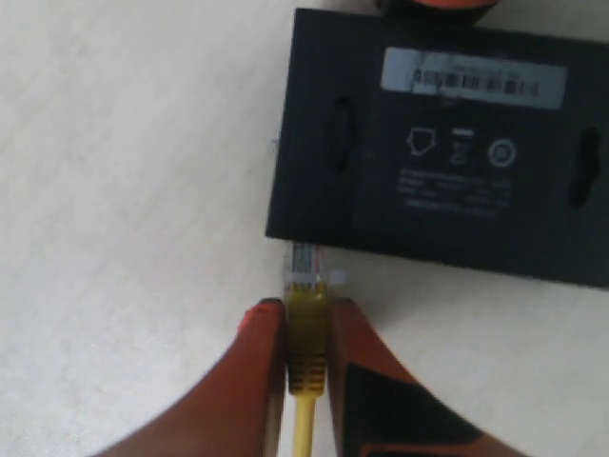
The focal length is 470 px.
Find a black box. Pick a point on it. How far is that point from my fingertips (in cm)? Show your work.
Where the fingertips would meet: pixel (309, 332), depth ≈ 12.0 cm
Black box: pixel (447, 162), depth ≈ 10.5 cm
Ahead = object depth − fingertip depth = 10.5 − 12.0 = -1.5 cm
Right of the fingertips ≈ 3.1 cm
Down from the fingertips ≈ -4.2 cm
Straight-line distance = √(ahead² + right² + down²) = √((-1.5)² + 3.1² + (-4.2)²) = 5.4 cm
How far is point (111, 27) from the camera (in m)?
0.129
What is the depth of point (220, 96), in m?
0.130
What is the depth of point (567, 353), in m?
0.135
